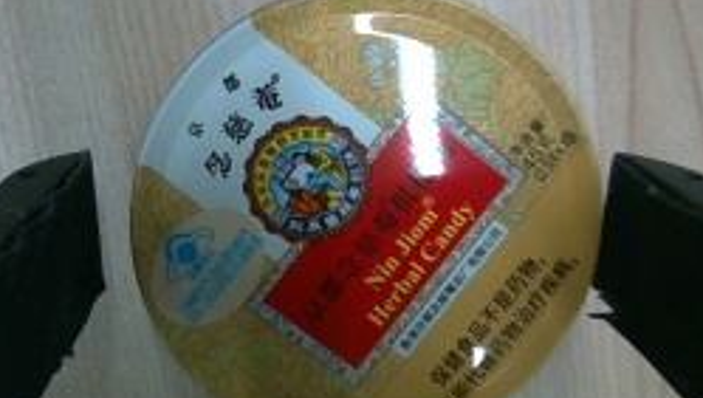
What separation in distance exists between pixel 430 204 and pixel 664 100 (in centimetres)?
5.8

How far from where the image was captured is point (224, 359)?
9.4 cm

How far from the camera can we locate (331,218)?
92 millimetres

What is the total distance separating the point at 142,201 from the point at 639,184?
0.069 meters

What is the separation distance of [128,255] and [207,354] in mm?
29

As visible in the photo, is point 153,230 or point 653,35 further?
point 653,35

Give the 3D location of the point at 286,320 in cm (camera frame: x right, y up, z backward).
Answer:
(-1.0, -1.8, -9.4)

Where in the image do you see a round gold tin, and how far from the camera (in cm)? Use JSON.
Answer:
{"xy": [368, 215], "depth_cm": 9.2}

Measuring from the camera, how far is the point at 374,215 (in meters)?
0.092

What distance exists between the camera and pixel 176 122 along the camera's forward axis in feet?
0.290

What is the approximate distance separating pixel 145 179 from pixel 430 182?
0.042 m

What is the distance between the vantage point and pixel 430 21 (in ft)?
0.288

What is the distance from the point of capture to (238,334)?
0.307 ft

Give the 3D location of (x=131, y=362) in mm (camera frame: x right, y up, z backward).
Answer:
(-41, -31, -114)

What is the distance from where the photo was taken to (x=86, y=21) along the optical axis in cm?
10.2

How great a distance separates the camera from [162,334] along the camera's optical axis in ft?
0.306

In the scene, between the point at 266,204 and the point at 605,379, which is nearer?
the point at 266,204
